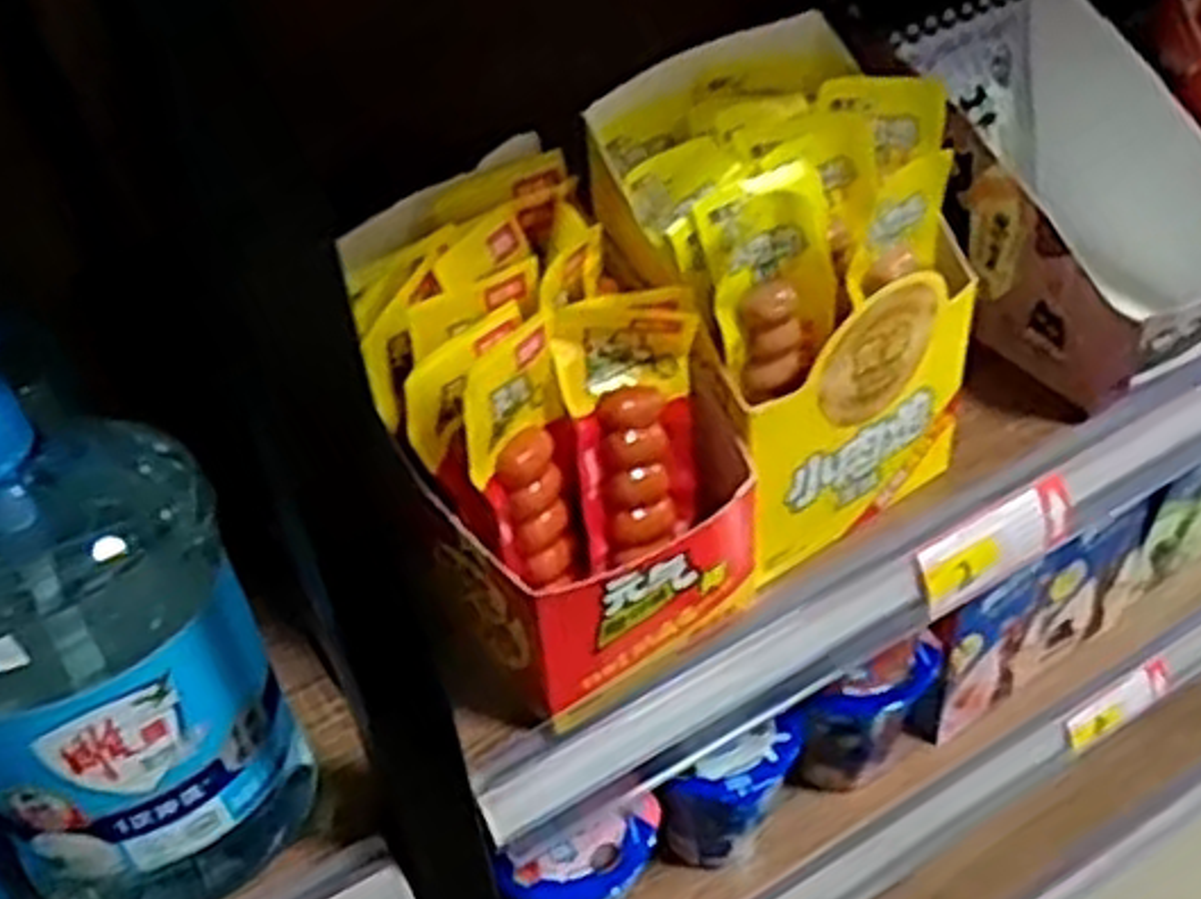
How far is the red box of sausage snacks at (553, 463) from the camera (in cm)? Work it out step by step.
Edges: (449, 179), (630, 678)
Real span ≈ 22.3 cm
Span in the image = √((630 − 449)² + (678 − 179)²) = 531 px
Focal length ≈ 1270 px
Distance = focal length × real span ÷ span in the image = 1270 × 22.3 ÷ 531 = 53.3 cm
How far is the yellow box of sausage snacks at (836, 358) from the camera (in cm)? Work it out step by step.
Edges: (715, 39), (914, 494)
Real span ≈ 22.5 cm
Span in the image = √((914 − 715)² + (494 − 39)²) = 497 px
Distance = focal length × real span ÷ span in the image = 1270 × 22.5 ÷ 497 = 57.5 cm
